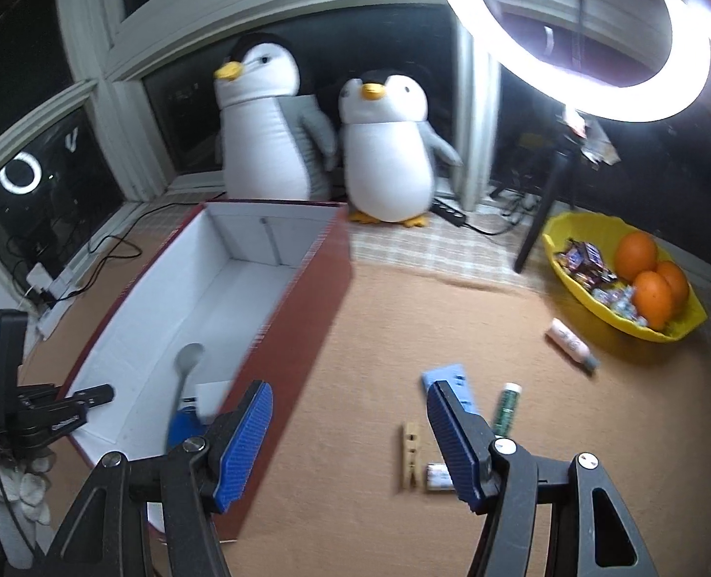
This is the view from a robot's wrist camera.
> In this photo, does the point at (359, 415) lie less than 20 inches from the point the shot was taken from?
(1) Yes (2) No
1
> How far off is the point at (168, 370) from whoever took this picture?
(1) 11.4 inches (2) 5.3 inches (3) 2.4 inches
1
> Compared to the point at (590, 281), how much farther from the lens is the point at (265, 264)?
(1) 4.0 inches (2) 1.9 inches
1
